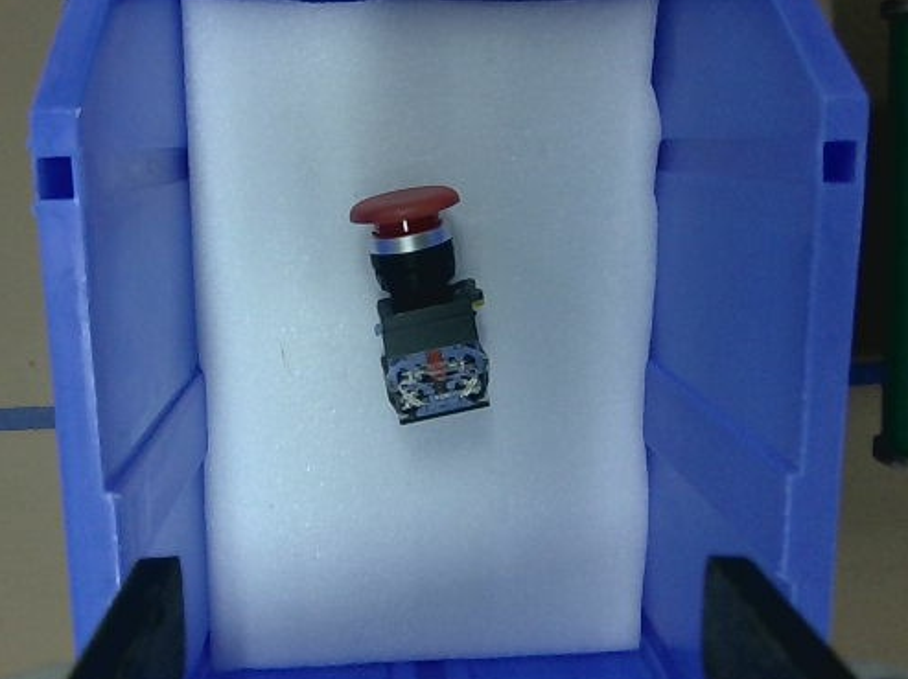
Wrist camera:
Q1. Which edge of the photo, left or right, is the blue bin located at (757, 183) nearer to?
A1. Right

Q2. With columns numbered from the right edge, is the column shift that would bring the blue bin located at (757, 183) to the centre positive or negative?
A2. Positive

